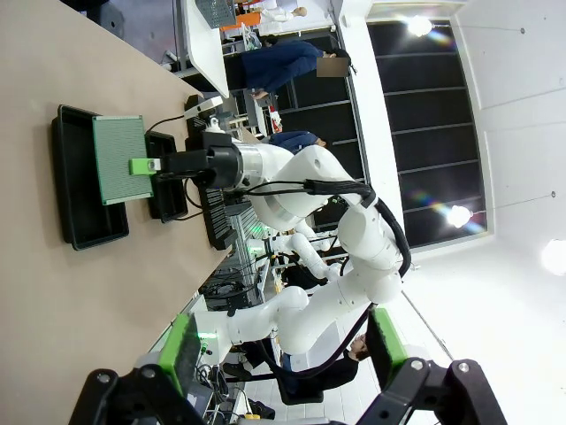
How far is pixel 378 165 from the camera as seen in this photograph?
17.276 feet

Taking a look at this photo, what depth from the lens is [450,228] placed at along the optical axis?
5.68 metres

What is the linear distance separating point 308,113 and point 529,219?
4.30 m

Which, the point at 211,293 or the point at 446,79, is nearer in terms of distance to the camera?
the point at 211,293

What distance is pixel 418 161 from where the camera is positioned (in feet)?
17.86

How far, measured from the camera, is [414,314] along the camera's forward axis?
4021 mm

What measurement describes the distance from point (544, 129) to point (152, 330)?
5.41 meters

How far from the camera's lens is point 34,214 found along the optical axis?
11.70 inches

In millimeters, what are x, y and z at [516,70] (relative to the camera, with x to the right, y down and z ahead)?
(3763, -2355, 3752)

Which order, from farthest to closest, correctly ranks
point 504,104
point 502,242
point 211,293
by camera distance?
point 502,242, point 504,104, point 211,293

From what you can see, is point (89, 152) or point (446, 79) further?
point (446, 79)

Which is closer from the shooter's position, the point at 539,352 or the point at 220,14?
the point at 220,14

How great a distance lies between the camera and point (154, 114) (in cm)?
67.7

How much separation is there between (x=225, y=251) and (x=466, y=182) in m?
5.80

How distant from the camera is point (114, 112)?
503 mm

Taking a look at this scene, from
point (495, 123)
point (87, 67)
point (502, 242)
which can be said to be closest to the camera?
point (87, 67)

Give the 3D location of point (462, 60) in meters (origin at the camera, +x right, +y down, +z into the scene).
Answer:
(3.433, -2.992, 4.936)

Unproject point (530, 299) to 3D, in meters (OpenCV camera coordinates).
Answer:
(3.387, 1.133, 3.338)

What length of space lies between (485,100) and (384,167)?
2.38 m

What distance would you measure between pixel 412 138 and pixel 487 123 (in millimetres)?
1529

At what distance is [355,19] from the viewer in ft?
15.56

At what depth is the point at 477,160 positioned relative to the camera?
536.3 centimetres

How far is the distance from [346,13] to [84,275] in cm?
542.9
